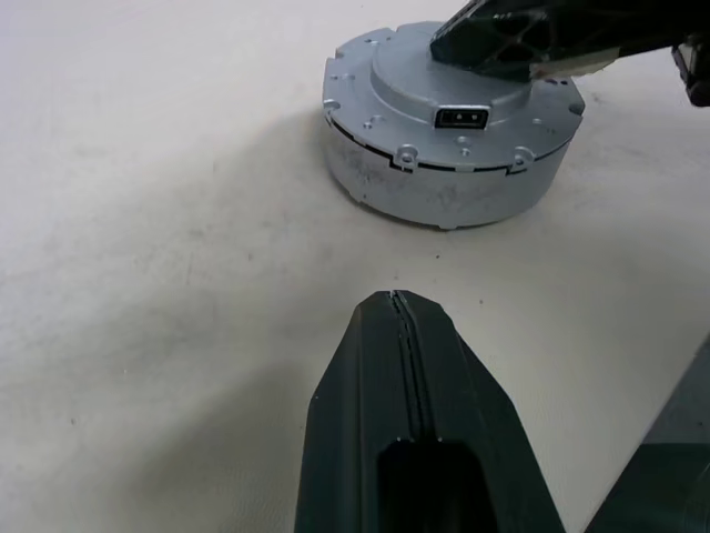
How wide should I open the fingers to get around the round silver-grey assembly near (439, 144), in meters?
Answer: about 0.052 meters
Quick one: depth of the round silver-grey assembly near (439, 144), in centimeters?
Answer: about 13.2 centimeters
